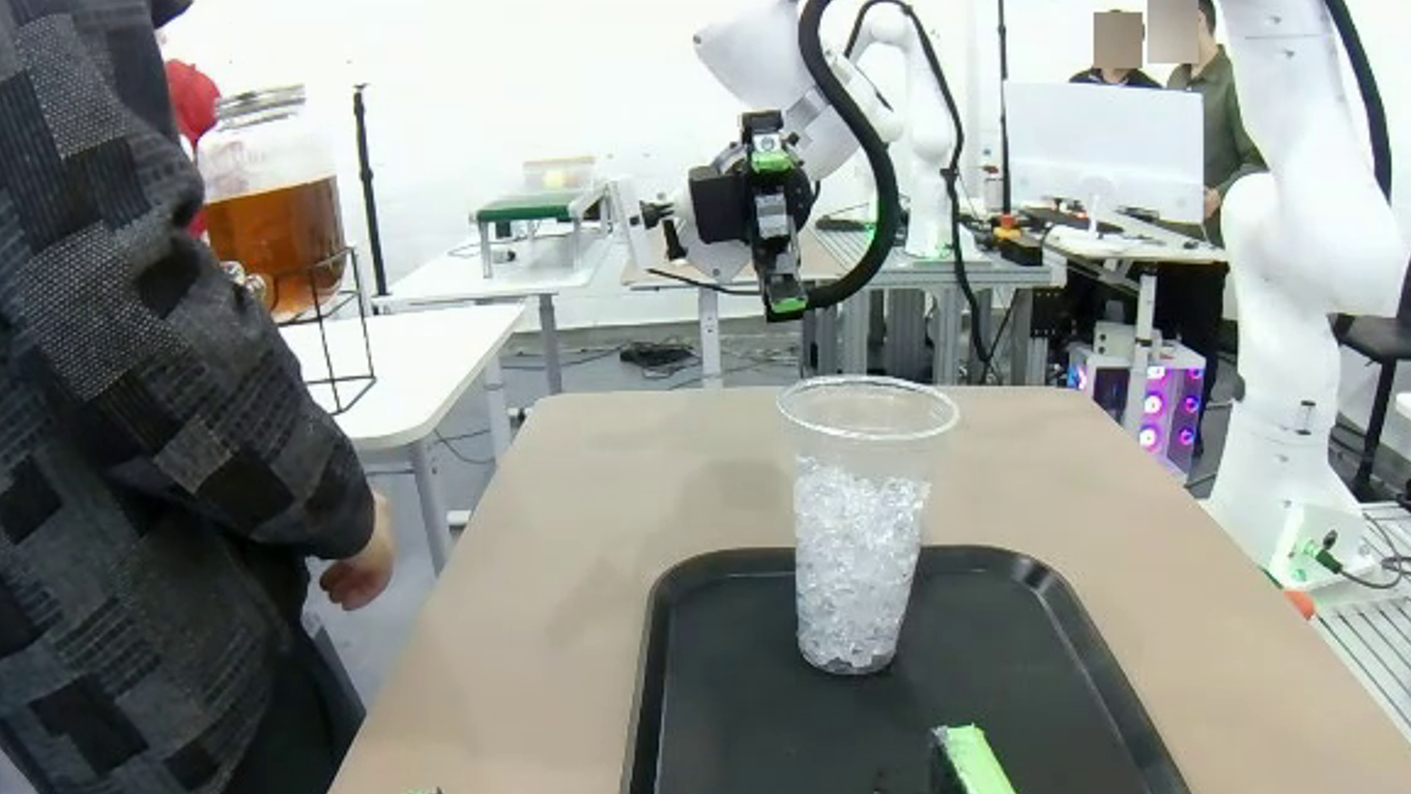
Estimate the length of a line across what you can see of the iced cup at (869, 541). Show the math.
True size ≈ 15.8 cm
Opposite edges: (869, 379), (869, 673)
Size in the image = 673 - 379 = 294 px
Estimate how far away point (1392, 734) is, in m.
0.370
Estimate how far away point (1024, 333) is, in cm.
243.0
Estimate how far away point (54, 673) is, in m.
0.381
